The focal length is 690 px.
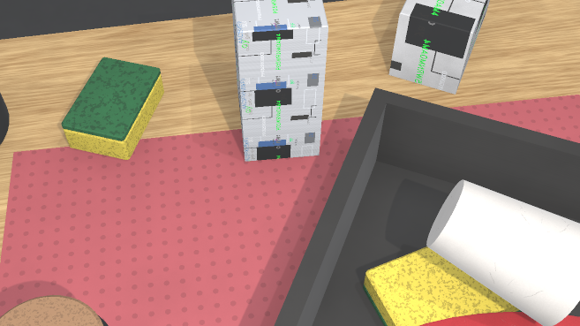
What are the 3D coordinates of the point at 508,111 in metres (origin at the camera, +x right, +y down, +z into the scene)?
(0.203, -0.048, 0.639)

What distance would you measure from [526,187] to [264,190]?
21.4 cm

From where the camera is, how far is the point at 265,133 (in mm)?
572

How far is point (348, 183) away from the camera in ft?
1.609

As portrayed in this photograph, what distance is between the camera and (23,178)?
0.584m

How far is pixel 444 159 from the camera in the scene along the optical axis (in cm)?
56.4

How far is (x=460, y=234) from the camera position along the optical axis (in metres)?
0.428

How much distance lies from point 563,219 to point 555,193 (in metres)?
0.116

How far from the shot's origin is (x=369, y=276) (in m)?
0.498

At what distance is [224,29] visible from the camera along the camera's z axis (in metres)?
0.709

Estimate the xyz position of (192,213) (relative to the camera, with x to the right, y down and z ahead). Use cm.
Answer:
(-8.0, 4.1, 56.3)

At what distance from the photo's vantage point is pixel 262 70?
0.516 metres

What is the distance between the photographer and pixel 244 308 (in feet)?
1.673

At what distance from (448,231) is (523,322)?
93 mm

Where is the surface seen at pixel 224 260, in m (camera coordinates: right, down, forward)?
(-0.051, 0.076, 0.536)
